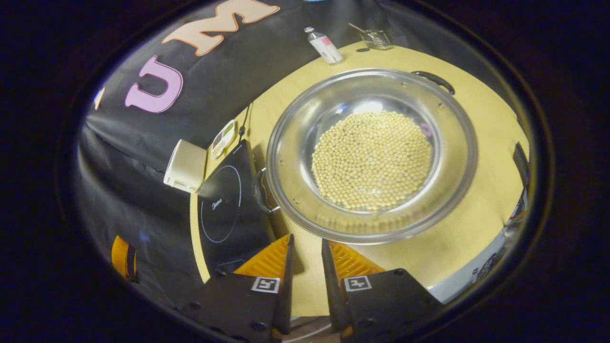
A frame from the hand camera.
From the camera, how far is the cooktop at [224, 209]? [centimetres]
Close to 28.6 cm.

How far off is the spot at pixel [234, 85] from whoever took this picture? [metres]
I'd estimate 0.457 m.

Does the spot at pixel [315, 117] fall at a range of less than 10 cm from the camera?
no

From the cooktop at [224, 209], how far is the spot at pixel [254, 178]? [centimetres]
Just about 10.9 cm.

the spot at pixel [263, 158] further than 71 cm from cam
no

